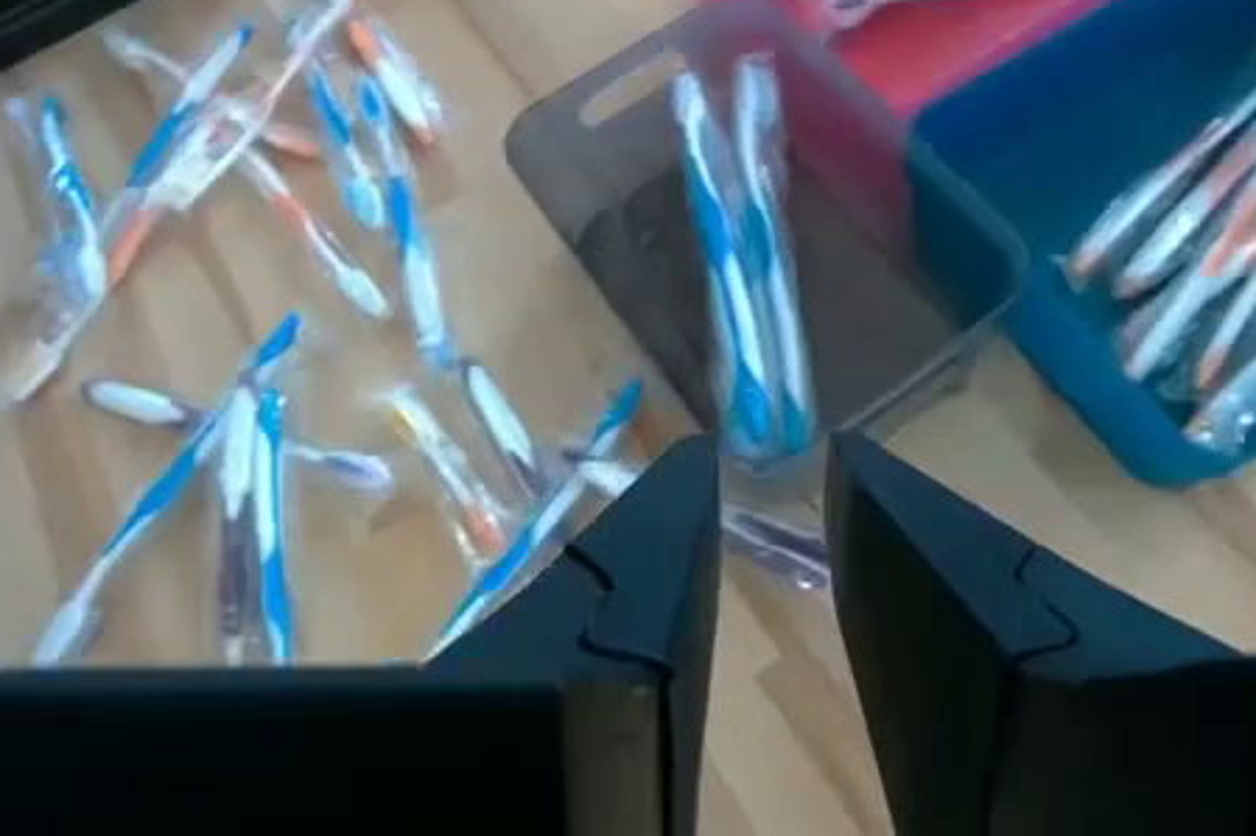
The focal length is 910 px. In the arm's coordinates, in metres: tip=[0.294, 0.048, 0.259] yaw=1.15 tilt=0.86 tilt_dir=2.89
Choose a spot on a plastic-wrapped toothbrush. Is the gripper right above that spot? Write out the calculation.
Plastic-wrapped toothbrush: at (65, 641)
Spot straight below the gripper: (870, 697)
Gap right in the picture ≈ -0.336 m
Gap up in the picture ≈ 0.024 m
Picture right, in the arm's axes = (cos(yaw), sin(yaw)) = (cos(1.15), sin(1.15)) = (0.408, 0.913)
Picture up, in the arm's axes = (-sin(yaw), cos(yaw)) = (-0.913, 0.408)
Move = gap right × picture right + gap up × picture up = -0.336 × (0.408, 0.913) + 0.024 × (-0.913, 0.408) = (-0.159, -0.297) m
Target = tip + move = (0.294, 0.048) + (-0.159, -0.297) = (0.135, -0.249) m
Distance to move = √((-0.159)² + (-0.297)²) = 0.337 m
Lined up (within 0.02 m)? 0.337 ≥ 0.02, so no
